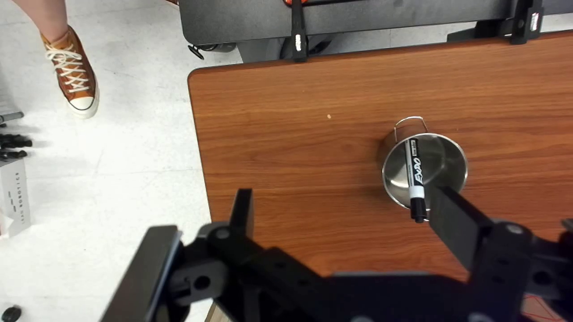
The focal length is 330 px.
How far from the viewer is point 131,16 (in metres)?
1.226

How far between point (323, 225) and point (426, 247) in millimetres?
154

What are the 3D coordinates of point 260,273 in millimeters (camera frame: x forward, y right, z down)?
(91, -7, 31)

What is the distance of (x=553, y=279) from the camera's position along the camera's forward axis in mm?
105

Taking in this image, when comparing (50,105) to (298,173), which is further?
(50,105)

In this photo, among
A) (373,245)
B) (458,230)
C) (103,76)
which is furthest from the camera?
(103,76)

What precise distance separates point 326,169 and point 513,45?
0.904 feet

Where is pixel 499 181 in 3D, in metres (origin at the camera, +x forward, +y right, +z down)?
(0.449, 0.291, 0.026)

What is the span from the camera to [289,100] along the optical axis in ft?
1.458

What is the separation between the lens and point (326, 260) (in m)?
0.510

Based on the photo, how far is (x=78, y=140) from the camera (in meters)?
1.399

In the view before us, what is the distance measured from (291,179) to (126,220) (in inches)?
50.83

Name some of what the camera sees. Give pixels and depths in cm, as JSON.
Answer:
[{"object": "marker", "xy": [416, 169], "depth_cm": 41.9}, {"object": "reddish-brown wooden table", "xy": [291, 133], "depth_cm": 45.7}, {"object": "round silver-grey metal pot", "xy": [441, 156], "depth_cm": 45.4}]

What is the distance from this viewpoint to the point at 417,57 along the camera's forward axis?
41.5cm

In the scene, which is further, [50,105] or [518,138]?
[50,105]

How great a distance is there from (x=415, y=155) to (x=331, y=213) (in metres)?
0.144

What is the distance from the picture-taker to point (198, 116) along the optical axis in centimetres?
46.6

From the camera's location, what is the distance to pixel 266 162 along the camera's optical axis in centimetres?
47.1
